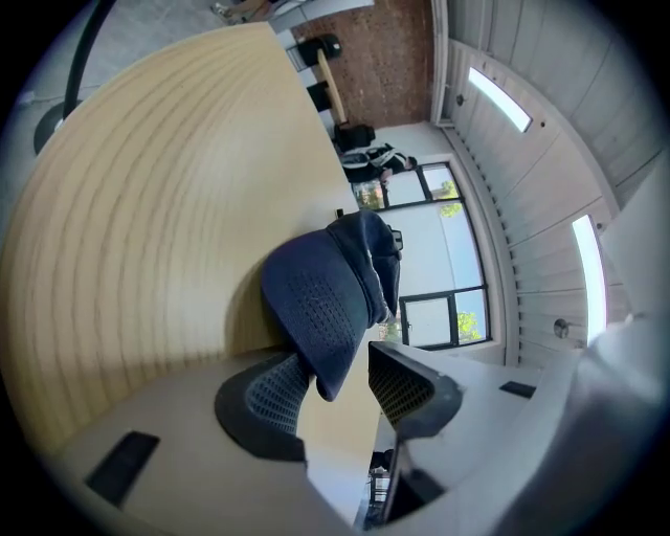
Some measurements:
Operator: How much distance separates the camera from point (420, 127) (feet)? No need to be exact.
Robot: About 8 ft.
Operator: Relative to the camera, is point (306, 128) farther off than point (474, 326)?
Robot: No.
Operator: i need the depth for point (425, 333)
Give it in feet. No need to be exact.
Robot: About 8 ft.
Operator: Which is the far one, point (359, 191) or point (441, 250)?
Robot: Point (359, 191).
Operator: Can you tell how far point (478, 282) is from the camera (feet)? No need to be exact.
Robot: About 7 ft.
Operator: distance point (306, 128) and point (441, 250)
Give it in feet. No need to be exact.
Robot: About 10 ft.
